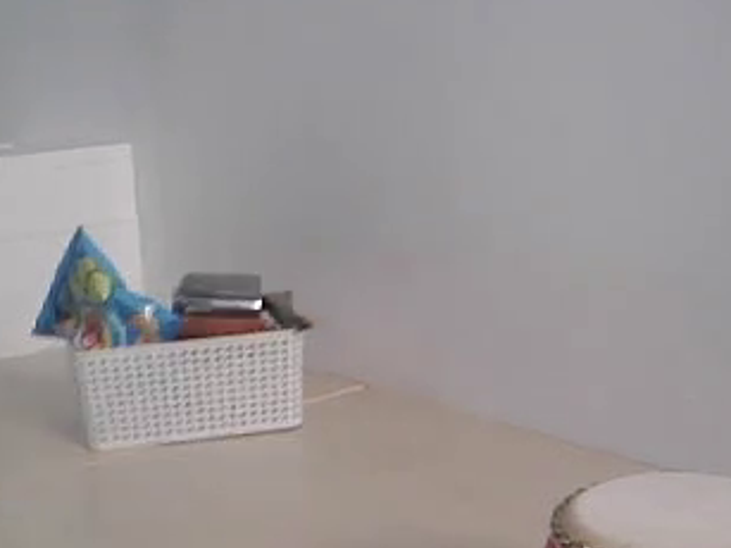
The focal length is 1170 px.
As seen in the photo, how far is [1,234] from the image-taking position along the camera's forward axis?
58.33 inches

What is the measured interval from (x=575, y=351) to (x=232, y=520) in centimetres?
32.0

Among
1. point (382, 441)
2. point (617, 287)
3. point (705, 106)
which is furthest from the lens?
point (382, 441)

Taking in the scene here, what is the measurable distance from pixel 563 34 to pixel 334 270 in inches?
15.73

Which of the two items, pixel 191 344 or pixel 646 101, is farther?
pixel 191 344

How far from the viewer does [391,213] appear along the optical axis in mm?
1148

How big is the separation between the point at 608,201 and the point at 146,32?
76.1 cm

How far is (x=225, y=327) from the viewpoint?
110.2cm

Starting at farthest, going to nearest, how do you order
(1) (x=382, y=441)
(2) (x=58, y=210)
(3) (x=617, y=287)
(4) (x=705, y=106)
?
(2) (x=58, y=210) > (1) (x=382, y=441) > (3) (x=617, y=287) > (4) (x=705, y=106)

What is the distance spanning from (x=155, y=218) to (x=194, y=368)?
0.51m

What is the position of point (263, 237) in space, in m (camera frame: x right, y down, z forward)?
(-0.118, -0.042, 1.344)

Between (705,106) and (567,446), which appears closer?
(705,106)

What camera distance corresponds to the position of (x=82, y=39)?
63.96 inches

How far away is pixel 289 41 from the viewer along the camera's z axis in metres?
1.24

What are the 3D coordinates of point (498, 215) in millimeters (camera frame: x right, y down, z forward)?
(116, -51, 1029)

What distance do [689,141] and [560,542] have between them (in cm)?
40.4

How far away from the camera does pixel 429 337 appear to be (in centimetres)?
113.4

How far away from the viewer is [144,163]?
5.074 feet

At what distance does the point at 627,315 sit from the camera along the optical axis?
93.3 cm

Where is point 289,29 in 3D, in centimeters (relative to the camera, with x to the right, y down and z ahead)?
(-8.0, -25.4, 123.4)

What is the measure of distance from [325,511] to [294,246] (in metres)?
0.47

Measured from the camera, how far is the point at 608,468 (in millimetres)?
932

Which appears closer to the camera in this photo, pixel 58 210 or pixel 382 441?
pixel 382 441
